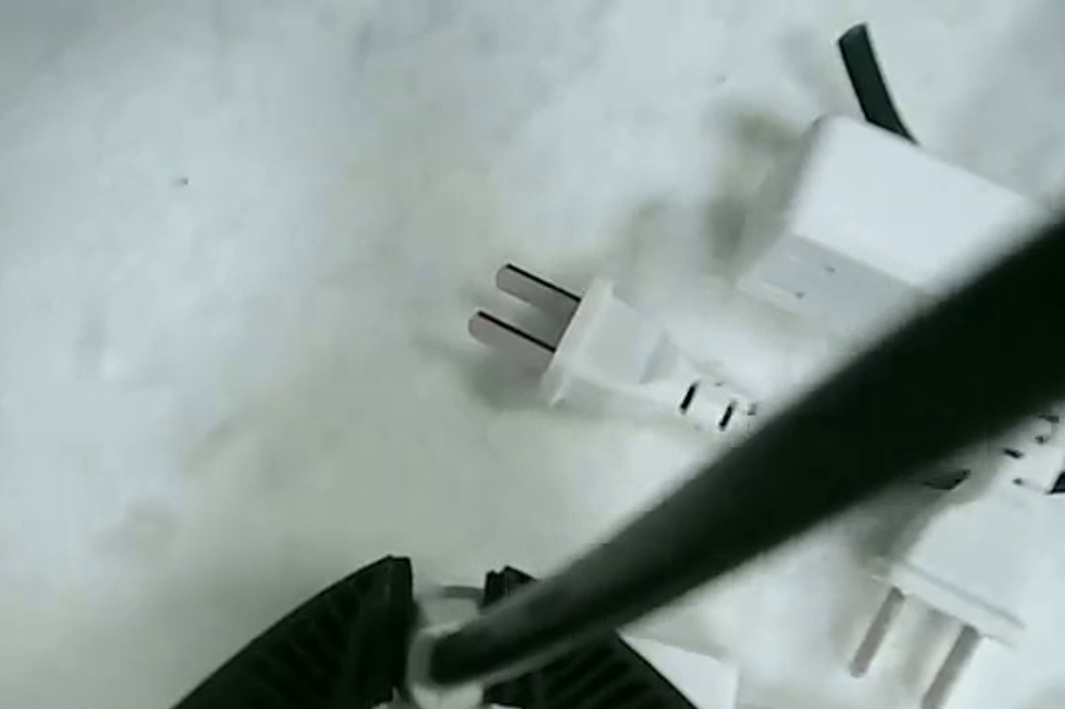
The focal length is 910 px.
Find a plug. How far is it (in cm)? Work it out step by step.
Position in the image: (606, 360)
Edges: (576, 404), (649, 317)
Size in the image = √((649 - 576)² + (404 - 317)²) = 114 px
Real size ≈ 2.0 cm
Distance = focal length × real size / size in the image = 910 × 2.0 / 114 = 16.0 cm
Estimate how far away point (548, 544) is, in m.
0.16
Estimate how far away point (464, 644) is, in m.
0.11
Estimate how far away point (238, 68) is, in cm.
18.2
